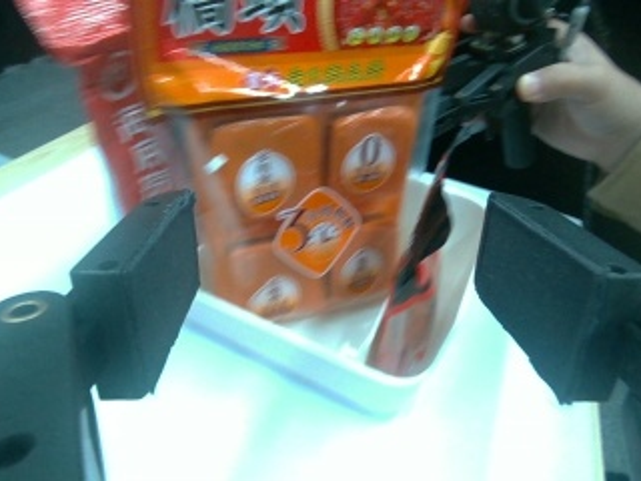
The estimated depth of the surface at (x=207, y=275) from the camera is 0.275 m.
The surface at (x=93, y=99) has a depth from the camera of 0.217 m.
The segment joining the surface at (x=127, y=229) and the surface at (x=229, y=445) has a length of 0.203 m.
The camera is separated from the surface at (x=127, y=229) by 0.087 m.
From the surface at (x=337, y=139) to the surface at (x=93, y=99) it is 0.131 m.
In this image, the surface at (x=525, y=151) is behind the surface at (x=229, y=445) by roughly 0.107 m.
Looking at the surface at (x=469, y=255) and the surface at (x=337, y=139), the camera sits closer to the surface at (x=337, y=139).
